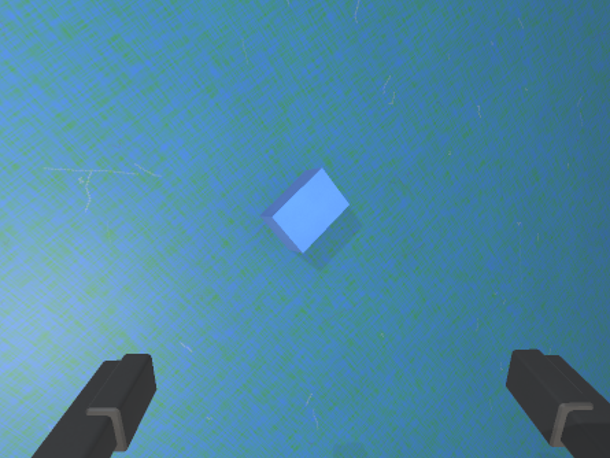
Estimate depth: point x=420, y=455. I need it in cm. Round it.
33 cm
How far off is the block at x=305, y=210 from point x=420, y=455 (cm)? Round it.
24 cm
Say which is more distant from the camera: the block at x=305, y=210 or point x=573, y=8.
point x=573, y=8
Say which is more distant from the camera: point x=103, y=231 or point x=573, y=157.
point x=573, y=157
